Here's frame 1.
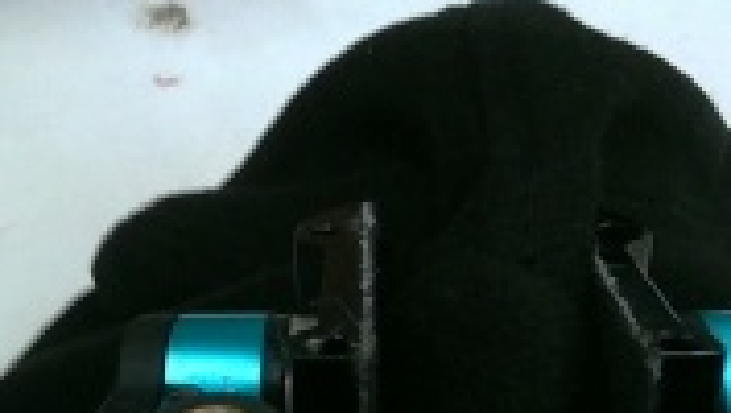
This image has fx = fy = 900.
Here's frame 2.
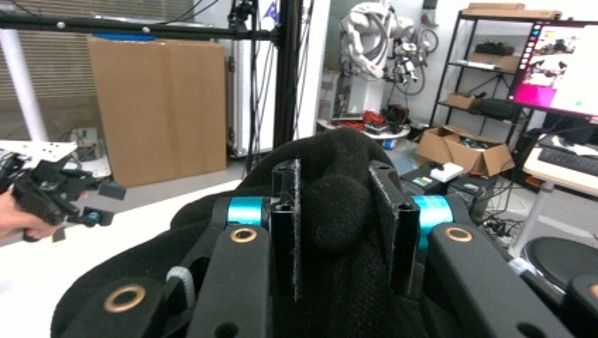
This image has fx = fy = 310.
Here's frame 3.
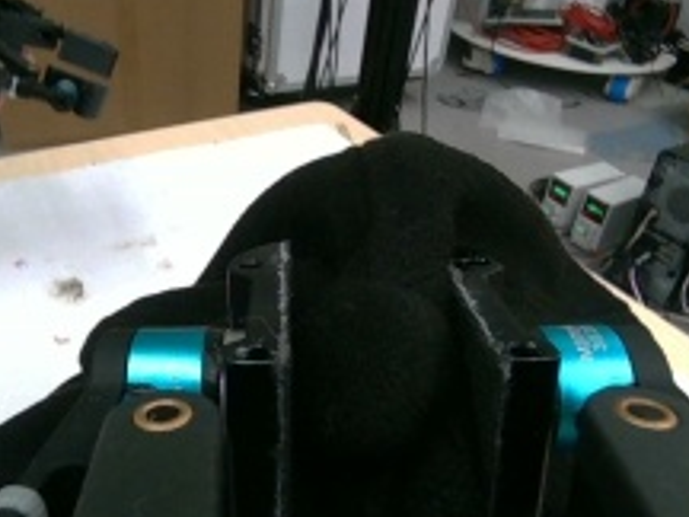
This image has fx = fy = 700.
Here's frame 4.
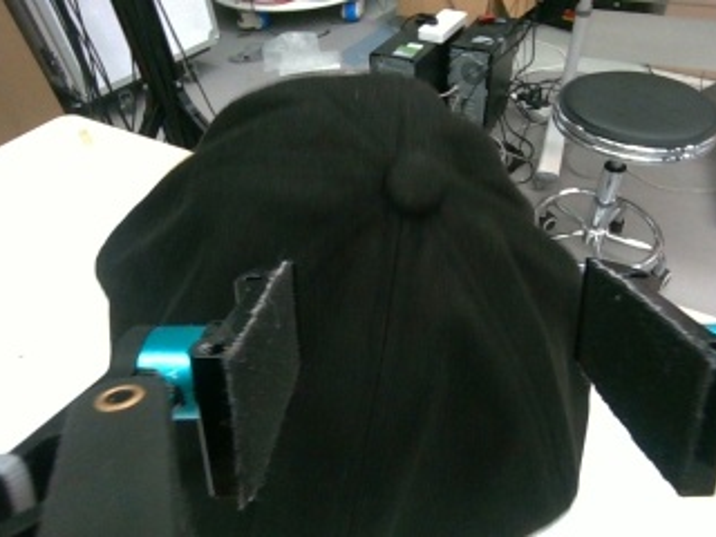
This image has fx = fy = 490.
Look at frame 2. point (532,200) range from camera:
87 inches
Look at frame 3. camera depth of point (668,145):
100 inches
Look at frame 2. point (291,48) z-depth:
53 inches
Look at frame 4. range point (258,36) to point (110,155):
90 inches
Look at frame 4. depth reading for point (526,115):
73 inches
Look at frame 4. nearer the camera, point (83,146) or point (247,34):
point (83,146)
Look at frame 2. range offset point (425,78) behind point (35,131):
56 inches
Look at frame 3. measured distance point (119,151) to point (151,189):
4 inches
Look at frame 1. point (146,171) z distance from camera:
14 inches
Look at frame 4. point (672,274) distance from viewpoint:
49 inches
